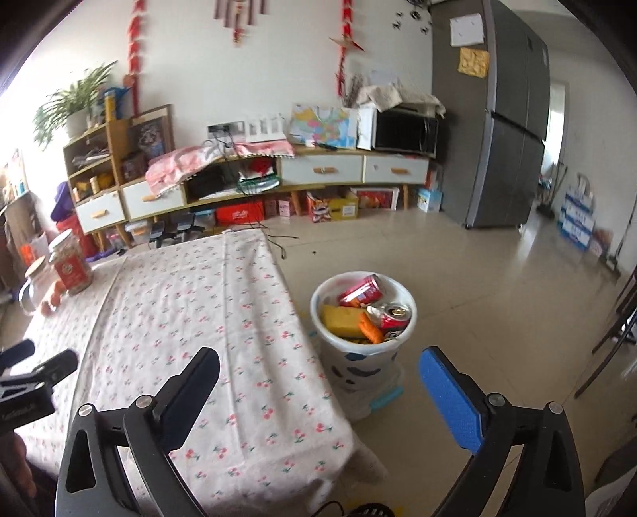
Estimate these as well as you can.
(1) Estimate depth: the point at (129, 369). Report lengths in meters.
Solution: around 0.273 meters
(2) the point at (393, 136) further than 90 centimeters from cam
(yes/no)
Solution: yes
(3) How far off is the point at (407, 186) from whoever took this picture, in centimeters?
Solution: around 149.4 centimeters
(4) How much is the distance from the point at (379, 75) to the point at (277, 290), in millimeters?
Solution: around 1605 millimeters
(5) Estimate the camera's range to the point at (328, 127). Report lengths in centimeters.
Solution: around 128.4 centimeters
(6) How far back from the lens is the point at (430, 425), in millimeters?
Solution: around 500 millimeters
